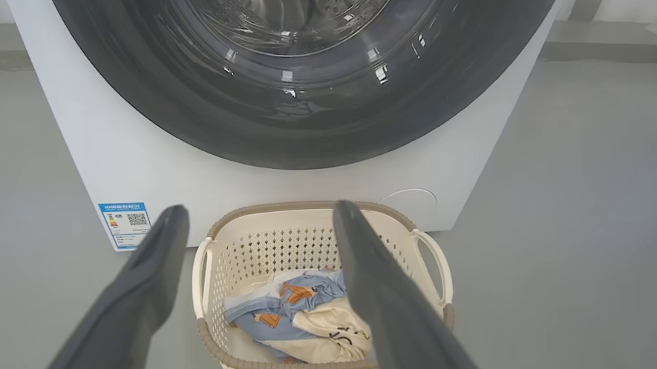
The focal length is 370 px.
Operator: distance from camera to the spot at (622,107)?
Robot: about 1117 mm
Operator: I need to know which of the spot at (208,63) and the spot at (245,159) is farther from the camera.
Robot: the spot at (245,159)
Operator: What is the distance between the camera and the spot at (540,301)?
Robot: about 624 mm
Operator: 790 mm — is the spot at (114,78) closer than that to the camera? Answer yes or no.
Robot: yes
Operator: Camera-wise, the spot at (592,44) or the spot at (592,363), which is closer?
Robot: the spot at (592,363)
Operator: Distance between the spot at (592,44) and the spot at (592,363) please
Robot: about 1143 mm
